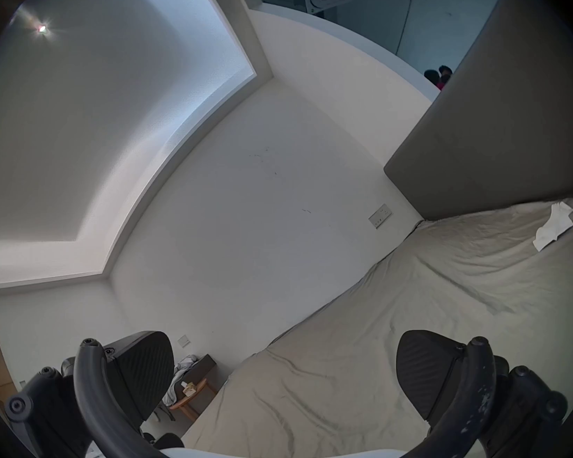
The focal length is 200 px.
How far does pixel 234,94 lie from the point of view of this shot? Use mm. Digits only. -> 1521
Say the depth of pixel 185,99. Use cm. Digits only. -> 144.1
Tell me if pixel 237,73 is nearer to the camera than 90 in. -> Yes
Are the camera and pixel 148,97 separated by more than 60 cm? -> Yes
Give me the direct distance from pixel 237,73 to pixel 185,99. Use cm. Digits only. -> 56.8
